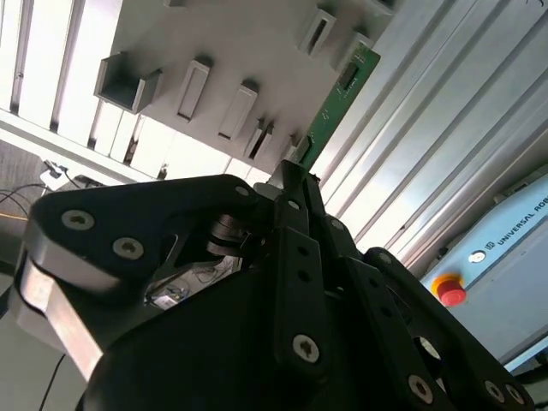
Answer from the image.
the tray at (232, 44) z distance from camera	0.299 metres
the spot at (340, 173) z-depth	0.370 metres
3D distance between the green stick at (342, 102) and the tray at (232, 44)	0.178 metres
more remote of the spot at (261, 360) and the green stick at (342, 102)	the green stick at (342, 102)
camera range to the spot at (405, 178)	0.370 metres
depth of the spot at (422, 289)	0.114 metres
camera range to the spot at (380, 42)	0.300 metres
